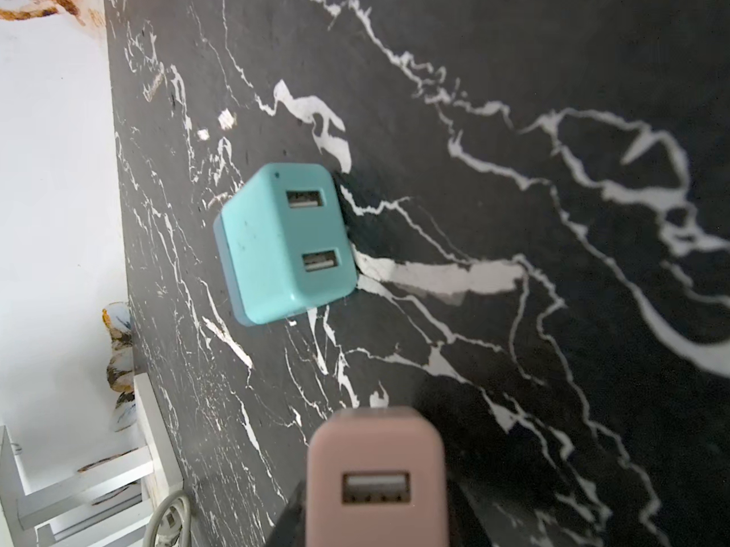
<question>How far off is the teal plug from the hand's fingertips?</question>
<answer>approx 7.1 cm</answer>
